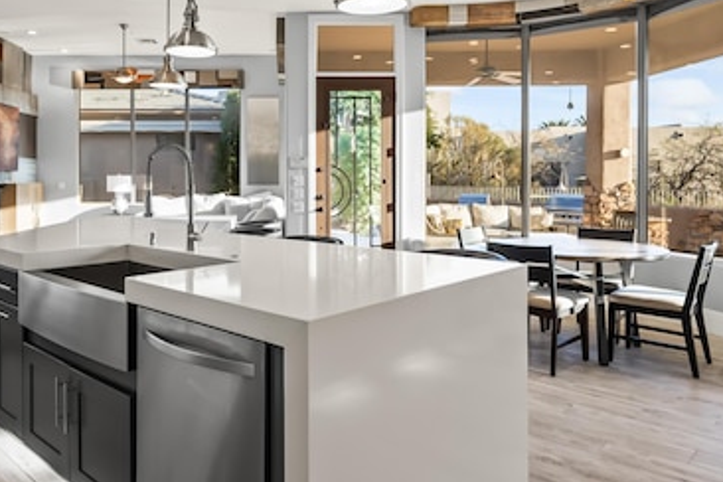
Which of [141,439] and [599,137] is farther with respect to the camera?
[599,137]

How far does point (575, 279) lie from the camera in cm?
488

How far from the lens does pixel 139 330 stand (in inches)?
71.6

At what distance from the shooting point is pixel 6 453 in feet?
8.70

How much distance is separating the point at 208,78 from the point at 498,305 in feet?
29.3

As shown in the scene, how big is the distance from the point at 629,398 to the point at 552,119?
11.8ft

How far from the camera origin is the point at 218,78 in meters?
9.98

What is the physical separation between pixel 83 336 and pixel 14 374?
2.51 feet

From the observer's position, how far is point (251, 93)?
10183mm

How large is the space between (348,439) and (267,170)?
9148 mm

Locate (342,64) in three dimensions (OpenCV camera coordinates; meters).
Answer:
(-0.22, -1.92, 6.58)

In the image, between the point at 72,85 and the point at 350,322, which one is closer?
the point at 350,322

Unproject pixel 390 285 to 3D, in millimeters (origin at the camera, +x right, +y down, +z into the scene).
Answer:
(71, 120, 1801)

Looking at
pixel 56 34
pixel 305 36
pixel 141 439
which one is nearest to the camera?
pixel 141 439

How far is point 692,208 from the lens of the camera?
19.3 feet

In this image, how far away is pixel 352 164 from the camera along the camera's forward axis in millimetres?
6738

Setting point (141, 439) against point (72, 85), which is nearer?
point (141, 439)

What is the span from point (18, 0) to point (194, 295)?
21.5ft

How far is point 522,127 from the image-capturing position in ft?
22.2

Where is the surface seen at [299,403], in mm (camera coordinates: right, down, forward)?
(-146, 358, 1415)

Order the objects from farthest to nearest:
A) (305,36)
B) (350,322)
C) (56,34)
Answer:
1. (56,34)
2. (305,36)
3. (350,322)

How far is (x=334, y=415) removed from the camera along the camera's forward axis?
1.48 m

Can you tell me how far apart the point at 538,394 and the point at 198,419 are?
2648 millimetres
